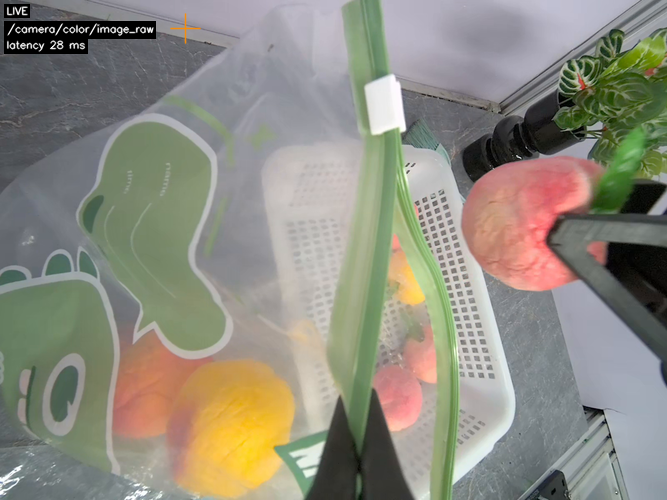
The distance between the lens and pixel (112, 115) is 32 centimetres.
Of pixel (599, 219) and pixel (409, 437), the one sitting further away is pixel (409, 437).
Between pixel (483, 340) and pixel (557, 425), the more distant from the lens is pixel (557, 425).
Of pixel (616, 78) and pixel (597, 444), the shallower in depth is pixel (616, 78).
